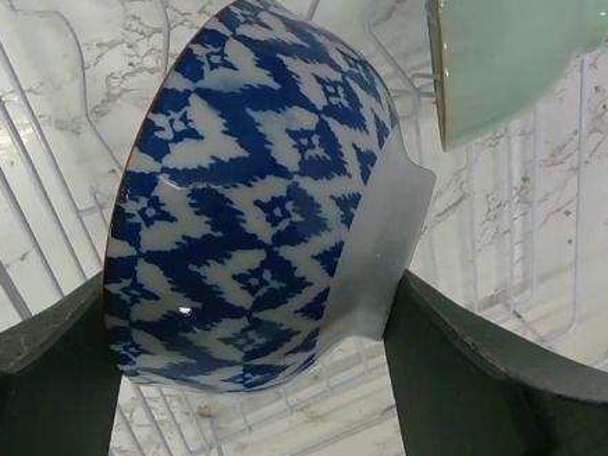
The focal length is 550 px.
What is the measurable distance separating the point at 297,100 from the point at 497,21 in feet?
0.361

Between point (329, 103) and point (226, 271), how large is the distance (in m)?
0.042

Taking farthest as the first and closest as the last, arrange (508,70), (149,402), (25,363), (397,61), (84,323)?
(149,402) > (397,61) > (508,70) > (84,323) > (25,363)

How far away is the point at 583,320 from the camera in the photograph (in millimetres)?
482

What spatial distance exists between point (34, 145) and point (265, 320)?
205 millimetres

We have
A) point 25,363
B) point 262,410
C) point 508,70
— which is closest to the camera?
point 25,363

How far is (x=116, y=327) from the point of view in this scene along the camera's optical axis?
113 millimetres

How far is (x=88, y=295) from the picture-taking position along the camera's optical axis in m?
0.116

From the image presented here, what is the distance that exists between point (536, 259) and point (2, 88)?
37.6 cm

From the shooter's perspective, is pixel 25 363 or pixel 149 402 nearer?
pixel 25 363

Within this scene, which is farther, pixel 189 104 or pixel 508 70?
pixel 508 70

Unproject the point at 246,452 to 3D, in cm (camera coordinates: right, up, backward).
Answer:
(-4.3, -16.8, -41.2)

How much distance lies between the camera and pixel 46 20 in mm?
240

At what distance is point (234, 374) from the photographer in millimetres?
122

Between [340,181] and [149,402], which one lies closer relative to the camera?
[340,181]

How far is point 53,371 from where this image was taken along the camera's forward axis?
89mm

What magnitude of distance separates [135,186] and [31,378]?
0.121 feet

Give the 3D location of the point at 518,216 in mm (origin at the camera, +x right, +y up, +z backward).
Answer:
(153, 9, -402)

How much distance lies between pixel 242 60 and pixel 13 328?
2.66 inches

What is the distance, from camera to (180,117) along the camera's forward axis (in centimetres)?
9.9

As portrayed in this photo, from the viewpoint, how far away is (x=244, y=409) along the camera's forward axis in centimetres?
39.1

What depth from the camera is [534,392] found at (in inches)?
2.66

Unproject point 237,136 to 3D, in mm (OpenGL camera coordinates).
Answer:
(-13, 17, -102)
